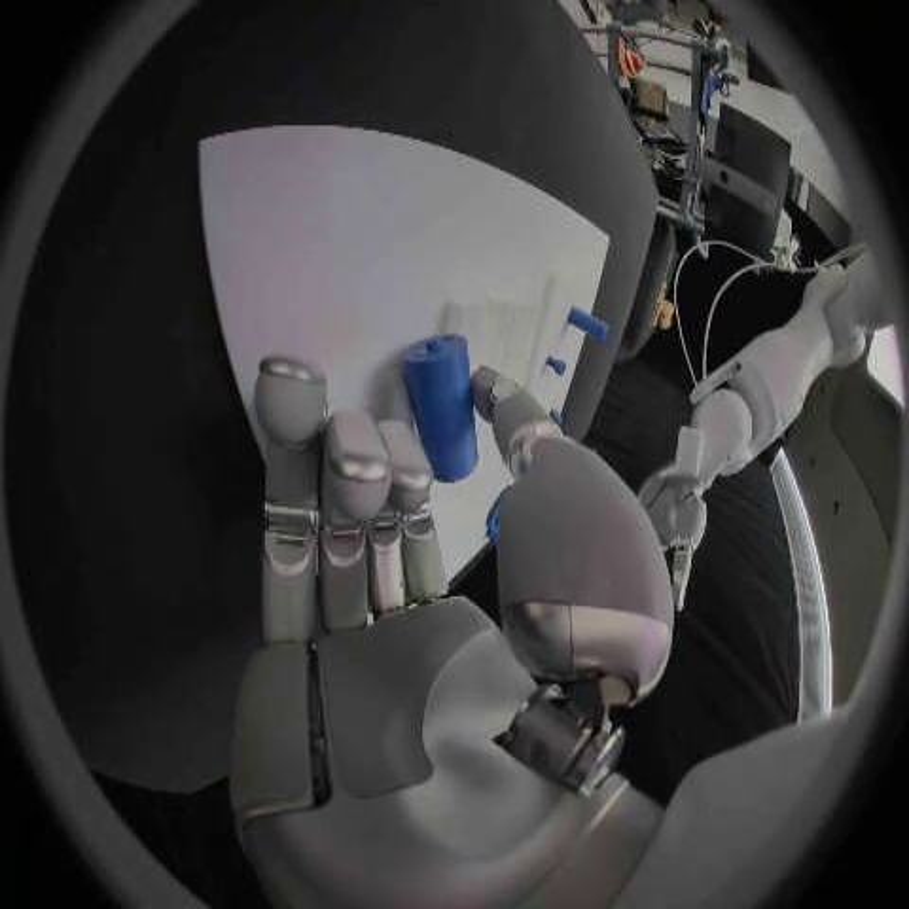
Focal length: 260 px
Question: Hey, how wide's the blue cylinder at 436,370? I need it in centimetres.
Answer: Just about 3.3 cm.

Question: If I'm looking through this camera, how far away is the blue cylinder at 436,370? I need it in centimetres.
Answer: Approximately 12.8 cm.

